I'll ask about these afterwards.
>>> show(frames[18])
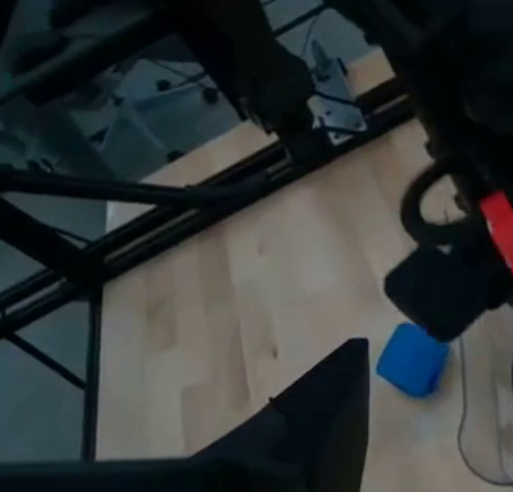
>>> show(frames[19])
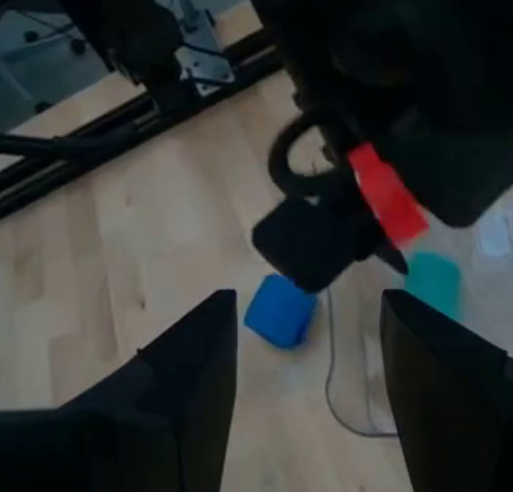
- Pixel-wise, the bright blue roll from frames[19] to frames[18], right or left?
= right
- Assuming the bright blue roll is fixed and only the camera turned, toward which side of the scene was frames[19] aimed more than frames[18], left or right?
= right
